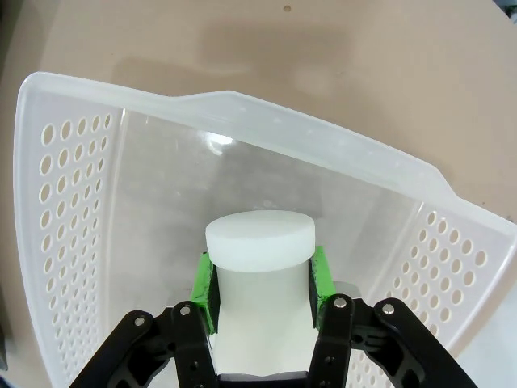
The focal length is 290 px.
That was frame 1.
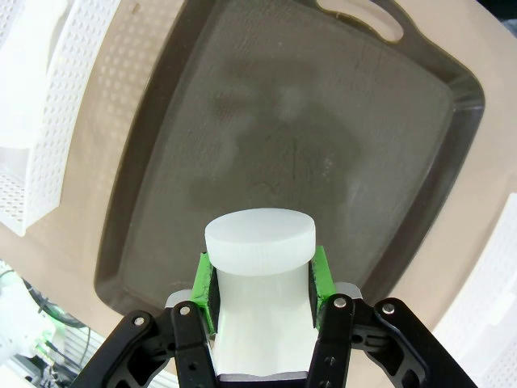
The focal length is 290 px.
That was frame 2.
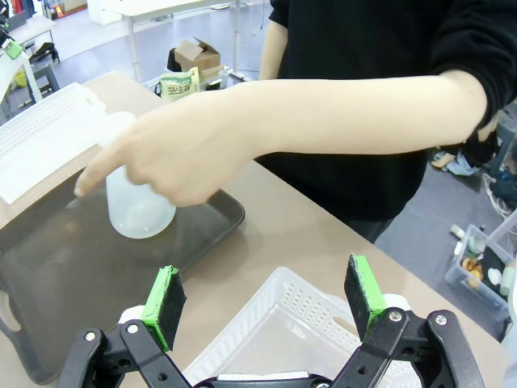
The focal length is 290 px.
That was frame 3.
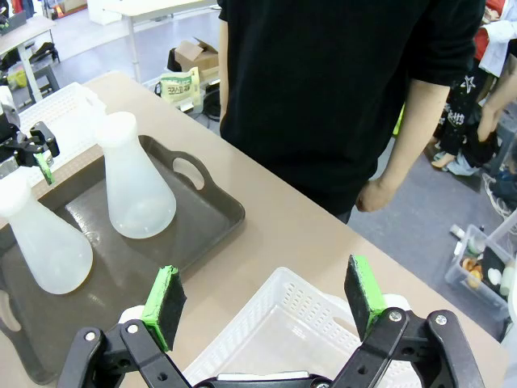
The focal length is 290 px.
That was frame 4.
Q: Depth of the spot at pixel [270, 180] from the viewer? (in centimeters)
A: 48.8
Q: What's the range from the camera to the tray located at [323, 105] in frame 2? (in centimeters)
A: 24.2
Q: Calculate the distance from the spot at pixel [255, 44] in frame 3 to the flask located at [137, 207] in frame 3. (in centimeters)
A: 329.0
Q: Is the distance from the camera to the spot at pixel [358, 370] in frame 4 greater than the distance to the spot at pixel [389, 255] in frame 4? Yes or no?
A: No.
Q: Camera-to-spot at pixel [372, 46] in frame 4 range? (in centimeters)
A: 32.1
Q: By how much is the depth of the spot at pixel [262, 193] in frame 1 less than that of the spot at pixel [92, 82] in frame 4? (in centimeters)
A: 56.2
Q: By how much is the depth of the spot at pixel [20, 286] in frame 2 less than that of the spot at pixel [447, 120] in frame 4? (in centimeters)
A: 112.2
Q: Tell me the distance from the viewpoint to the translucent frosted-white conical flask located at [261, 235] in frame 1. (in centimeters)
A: 12.3
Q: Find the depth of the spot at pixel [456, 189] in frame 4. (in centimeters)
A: 164.6
